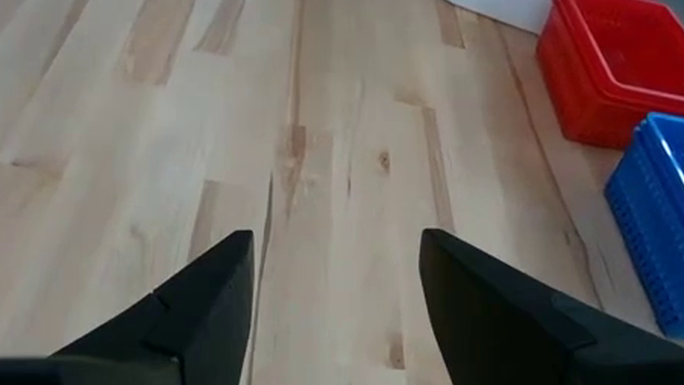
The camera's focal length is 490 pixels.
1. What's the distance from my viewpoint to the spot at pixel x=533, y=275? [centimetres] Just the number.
33.9
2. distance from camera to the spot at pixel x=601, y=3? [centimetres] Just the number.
48.8
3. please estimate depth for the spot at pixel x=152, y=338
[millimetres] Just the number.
61
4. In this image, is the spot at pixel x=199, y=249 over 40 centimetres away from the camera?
no
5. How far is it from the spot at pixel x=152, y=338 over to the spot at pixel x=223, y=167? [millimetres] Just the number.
275
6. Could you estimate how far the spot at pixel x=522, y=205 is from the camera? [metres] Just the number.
0.377
